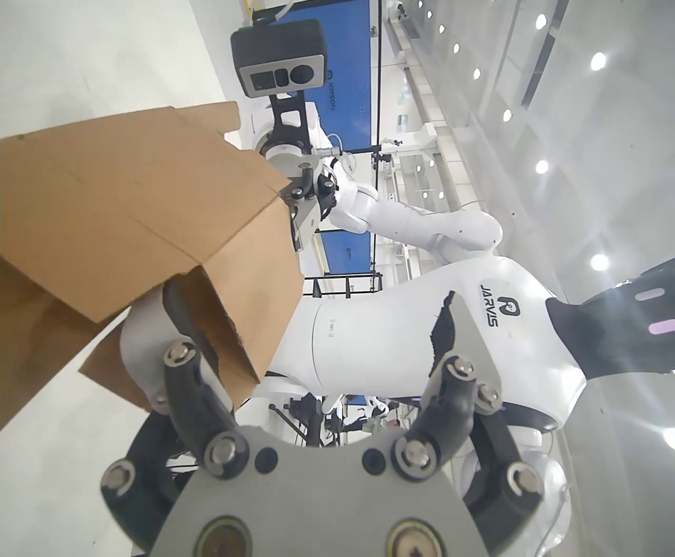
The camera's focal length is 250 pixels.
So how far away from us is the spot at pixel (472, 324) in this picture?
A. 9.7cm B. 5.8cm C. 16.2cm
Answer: A. 9.7cm
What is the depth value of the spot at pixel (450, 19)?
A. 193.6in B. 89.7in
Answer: A. 193.6in
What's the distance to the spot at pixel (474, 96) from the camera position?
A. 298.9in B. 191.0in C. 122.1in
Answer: B. 191.0in
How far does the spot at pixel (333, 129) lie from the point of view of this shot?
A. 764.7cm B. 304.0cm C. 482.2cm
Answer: B. 304.0cm
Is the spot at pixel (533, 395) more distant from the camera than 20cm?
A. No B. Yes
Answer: B. Yes
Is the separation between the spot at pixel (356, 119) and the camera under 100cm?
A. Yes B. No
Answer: B. No
